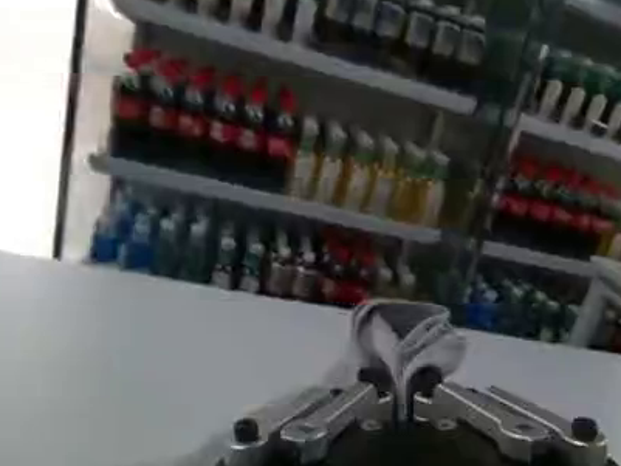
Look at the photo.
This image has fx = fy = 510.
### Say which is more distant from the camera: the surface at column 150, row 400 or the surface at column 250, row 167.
The surface at column 250, row 167.

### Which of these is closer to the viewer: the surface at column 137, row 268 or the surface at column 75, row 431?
The surface at column 75, row 431.

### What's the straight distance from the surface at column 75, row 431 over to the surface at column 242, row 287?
About 1.02 m.

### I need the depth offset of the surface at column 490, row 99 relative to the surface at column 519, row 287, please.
About -0.26 m.

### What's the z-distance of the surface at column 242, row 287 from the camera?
About 1.35 m.

